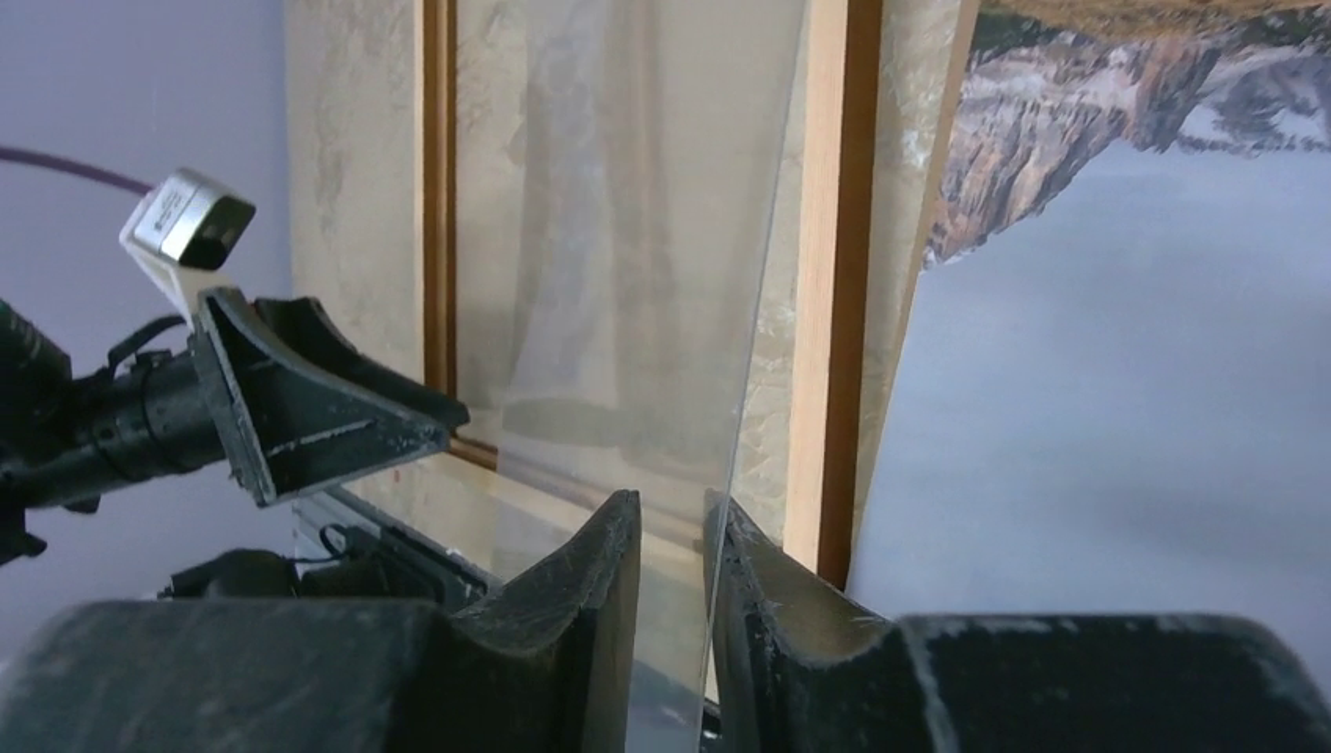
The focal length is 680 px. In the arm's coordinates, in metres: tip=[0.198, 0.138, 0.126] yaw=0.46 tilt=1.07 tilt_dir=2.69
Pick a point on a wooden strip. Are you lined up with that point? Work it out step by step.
Wooden strip: at (838, 105)
Where the gripper would land, going straight down: (921, 456)
Error right in the image ≈ -0.022 m
Error up in the image ≈ 0.114 m
Image right, in the arm's axes = (cos(yaw), sin(yaw)) = (cos(0.46), sin(0.46)) = (0.896, 0.444)
Image up, in the arm's axes = (-sin(yaw), cos(yaw)) = (-0.444, 0.896)
Move = error right × image right + error up × image up = -0.022 × (0.896, 0.444) + 0.114 × (-0.444, 0.896) = (-0.070, 0.092) m
New position = tip + move = (0.198, 0.138) + (-0.070, 0.092) = (0.128, 0.230) m
Length of the move = √((-0.070)² + 0.092²) = 0.116 m
Lined up (within 0.02 m)? 0.116 ≥ 0.02, so no
